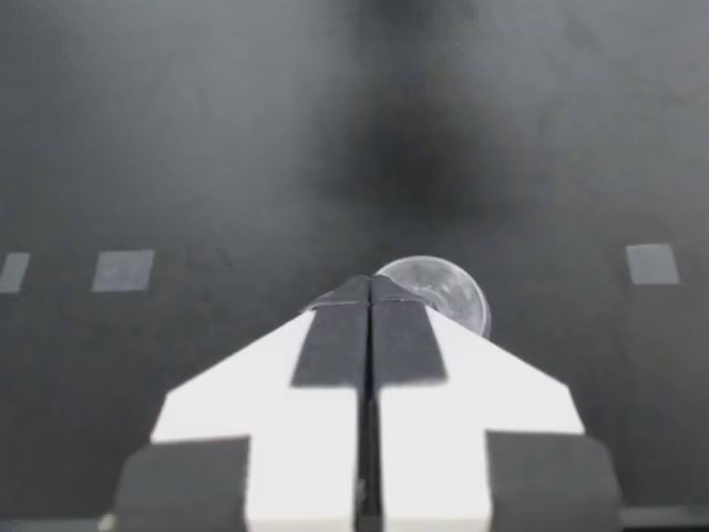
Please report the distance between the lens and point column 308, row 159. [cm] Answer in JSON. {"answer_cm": 31.5}
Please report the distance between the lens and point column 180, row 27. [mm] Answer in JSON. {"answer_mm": 360}
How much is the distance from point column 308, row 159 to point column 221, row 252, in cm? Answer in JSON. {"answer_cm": 5.8}
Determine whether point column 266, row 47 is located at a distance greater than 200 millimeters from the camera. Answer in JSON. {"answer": true}
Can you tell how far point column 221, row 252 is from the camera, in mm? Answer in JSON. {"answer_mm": 293}
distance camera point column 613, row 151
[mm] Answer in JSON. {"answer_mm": 311}
